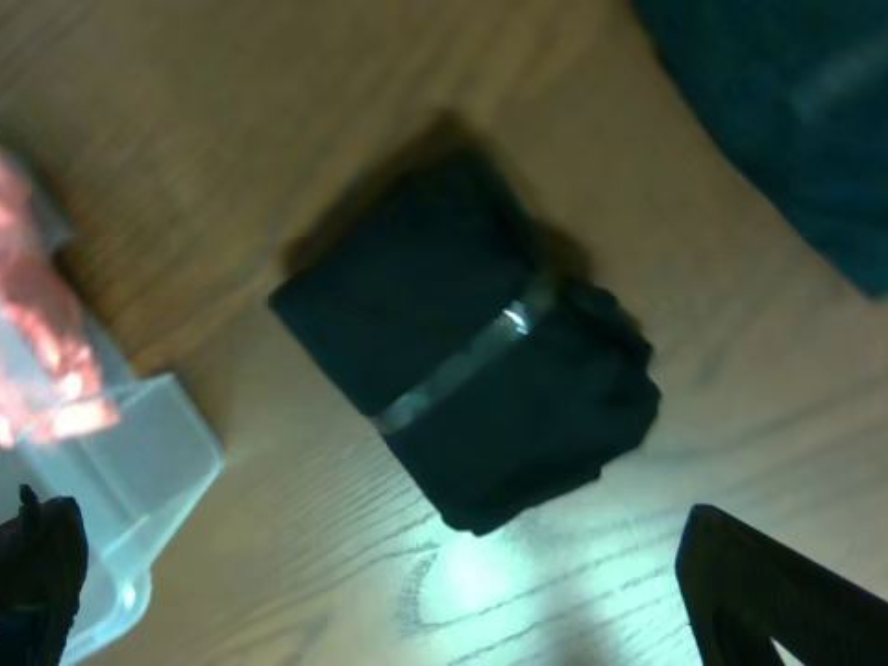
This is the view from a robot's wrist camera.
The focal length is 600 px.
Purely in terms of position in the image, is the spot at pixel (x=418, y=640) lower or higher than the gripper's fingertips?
lower
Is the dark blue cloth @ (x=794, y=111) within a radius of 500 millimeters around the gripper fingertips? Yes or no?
yes
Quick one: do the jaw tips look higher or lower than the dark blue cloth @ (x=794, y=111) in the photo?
lower
